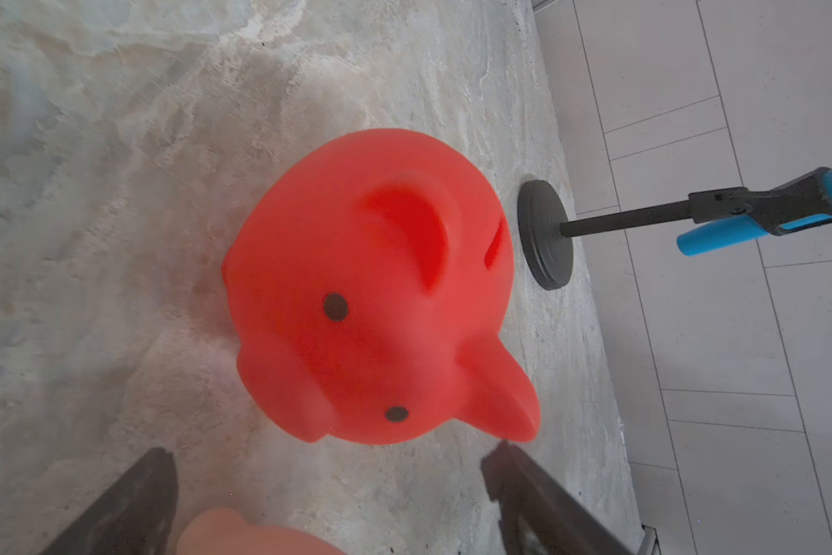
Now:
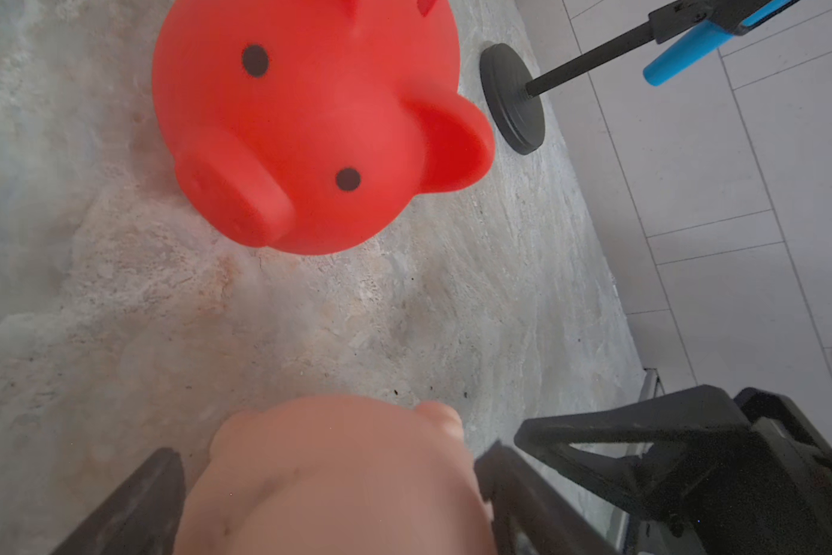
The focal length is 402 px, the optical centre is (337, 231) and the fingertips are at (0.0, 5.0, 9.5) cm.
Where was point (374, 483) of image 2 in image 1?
out of view
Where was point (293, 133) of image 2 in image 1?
[356, 371]
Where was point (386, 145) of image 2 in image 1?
[436, 392]
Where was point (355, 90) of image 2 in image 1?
[419, 351]
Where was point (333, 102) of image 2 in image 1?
[398, 357]
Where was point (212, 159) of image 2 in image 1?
[274, 369]
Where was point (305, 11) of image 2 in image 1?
[388, 274]
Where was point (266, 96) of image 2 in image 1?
[339, 337]
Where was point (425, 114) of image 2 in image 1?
[476, 371]
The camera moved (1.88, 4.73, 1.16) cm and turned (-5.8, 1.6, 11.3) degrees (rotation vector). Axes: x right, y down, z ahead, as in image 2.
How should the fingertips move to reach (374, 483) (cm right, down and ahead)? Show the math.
In image 1: out of view, so can't triangulate
Estimated depth ≈ 8.6 cm
Right of the camera ≈ 0.8 cm
Down from the camera ≈ 5.1 cm
From the fingertips = (right, down, depth) - fingertips = (0.8, 5.1, 8.6) - (0.0, 5.0, 9.5) = (0.8, 0.1, -0.9) cm
Is that point where the fingertips would close? yes
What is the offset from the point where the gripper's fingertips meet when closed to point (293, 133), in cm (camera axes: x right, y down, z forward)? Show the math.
In image 1: (356, 371)
Lens distortion: small, but non-square pixels can throw off triangulation
Estimated depth ≈ 10.7 cm
Right of the camera ≈ -1.2 cm
Down from the camera ≈ -2.4 cm
From the fingertips = (right, down, depth) - fingertips = (-1.2, -2.4, 10.7) - (0.0, 5.0, 9.5) = (-1.2, -7.4, 1.2) cm
Is that point where the fingertips would close? no
